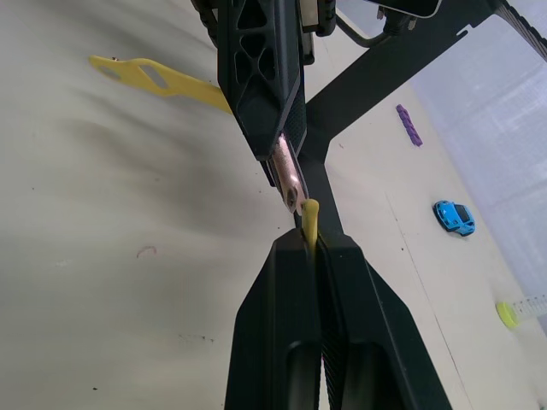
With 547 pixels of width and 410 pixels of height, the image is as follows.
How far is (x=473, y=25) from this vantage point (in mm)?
214

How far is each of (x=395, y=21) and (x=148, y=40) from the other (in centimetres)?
16.3

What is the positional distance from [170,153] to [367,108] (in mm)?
167

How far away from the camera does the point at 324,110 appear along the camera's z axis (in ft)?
0.922

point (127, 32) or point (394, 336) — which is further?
point (127, 32)

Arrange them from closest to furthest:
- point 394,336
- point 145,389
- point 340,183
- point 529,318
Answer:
point 394,336 < point 145,389 < point 340,183 < point 529,318

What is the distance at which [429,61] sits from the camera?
239 mm

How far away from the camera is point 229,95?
0.355ft

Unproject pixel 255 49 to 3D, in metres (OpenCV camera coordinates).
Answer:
(-0.006, -0.050, 0.106)

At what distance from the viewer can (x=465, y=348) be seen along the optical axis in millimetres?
329

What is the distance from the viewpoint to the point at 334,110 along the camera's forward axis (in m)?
0.280

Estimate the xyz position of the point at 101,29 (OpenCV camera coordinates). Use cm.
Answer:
(-10.9, -11.0, 20.6)

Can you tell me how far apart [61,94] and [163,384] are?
0.476 ft

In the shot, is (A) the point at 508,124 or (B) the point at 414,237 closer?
(B) the point at 414,237

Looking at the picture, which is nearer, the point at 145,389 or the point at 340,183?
the point at 145,389

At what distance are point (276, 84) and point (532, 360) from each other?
1.774 feet

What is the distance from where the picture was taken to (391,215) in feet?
1.216

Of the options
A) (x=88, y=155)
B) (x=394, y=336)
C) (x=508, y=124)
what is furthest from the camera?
(x=508, y=124)

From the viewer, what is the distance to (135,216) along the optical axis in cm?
15.9

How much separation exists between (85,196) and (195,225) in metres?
0.055

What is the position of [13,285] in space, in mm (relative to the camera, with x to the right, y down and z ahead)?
(-91, 28, 115)

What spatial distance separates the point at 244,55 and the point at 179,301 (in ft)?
0.355

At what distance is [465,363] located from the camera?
1.029 ft
